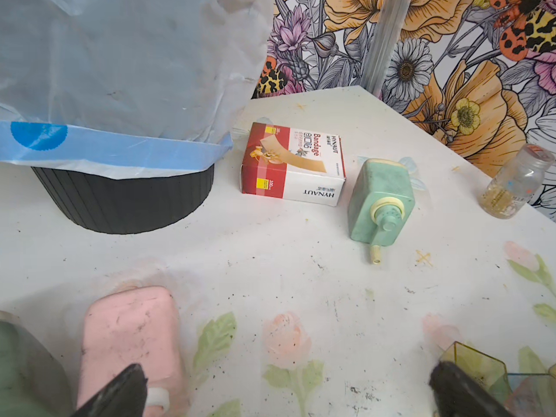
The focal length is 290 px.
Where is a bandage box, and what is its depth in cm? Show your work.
Location: (292, 162)
Edges: (243, 156), (345, 172)
Apparent size = √((345 − 243)² + (172 − 156)²) = 103 px
Physical size ≈ 13.2 cm
Distance = focal length × physical size / apparent size = 290 × 13.2 / 103 = 37.2 cm
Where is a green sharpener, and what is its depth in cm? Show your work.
Location: (383, 193)
Edges: (367, 242), (396, 162)
Apparent size = √((396 − 367)² + (242 − 162)²) = 85 px
Physical size ≈ 9.5 cm
Distance = focal length × physical size / apparent size = 290 × 9.5 / 85 = 32.4 cm
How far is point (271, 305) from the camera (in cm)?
29.2
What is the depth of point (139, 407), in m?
0.09
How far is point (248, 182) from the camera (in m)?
0.38
